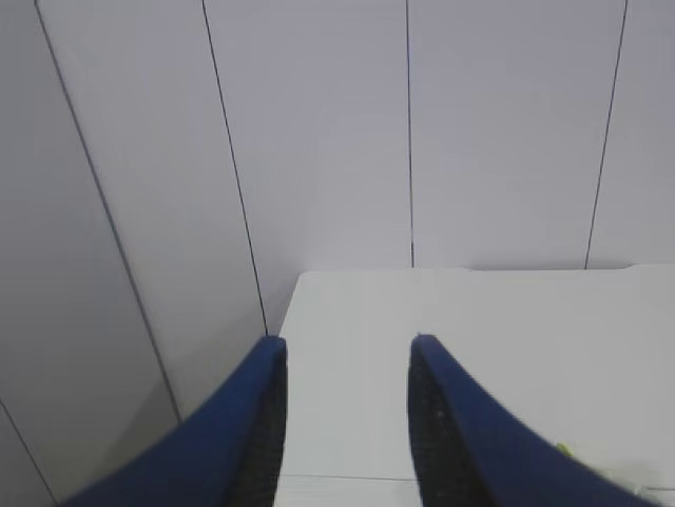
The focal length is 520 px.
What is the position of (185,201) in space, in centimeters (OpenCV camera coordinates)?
(-37.5, -8.8, 126.9)

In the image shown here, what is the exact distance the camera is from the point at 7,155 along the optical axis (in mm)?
1014

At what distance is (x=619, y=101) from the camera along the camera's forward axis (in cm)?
105.3

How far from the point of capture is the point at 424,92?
1.08 m

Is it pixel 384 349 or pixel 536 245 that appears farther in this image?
pixel 536 245

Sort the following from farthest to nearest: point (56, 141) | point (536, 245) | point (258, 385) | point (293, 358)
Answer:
point (536, 245), point (56, 141), point (293, 358), point (258, 385)

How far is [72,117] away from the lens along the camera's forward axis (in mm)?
1170

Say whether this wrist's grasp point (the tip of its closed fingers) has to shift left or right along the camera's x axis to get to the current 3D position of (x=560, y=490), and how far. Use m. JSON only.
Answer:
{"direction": "right", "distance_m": 0.025}

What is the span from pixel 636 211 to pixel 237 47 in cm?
93.5

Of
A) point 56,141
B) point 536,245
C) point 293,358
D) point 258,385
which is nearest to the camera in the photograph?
point 258,385

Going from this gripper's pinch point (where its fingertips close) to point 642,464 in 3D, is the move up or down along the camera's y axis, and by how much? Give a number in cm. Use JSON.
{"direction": "down", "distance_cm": 29.6}

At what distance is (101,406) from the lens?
1323mm

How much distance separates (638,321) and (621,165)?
32.9 centimetres

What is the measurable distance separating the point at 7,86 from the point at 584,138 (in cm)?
115.8

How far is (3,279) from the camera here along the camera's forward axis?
1021 millimetres

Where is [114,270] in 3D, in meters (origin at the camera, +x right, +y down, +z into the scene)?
(-0.571, 0.086, 1.329)

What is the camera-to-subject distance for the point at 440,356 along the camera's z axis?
10.6cm

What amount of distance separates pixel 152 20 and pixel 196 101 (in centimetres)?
17.7

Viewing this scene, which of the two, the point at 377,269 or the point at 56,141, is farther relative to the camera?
the point at 377,269

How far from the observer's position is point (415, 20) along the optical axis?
1015mm

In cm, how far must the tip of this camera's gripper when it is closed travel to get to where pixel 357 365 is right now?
90.5

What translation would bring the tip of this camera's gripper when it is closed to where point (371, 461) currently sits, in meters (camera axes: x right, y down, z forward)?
(0.048, 0.311, 0.679)

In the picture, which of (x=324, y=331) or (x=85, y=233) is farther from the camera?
(x=85, y=233)

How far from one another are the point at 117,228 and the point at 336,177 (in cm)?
58.5

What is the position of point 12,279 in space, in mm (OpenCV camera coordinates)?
(-647, 84, 1038)

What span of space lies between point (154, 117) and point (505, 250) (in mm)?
870

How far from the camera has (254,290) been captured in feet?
4.55
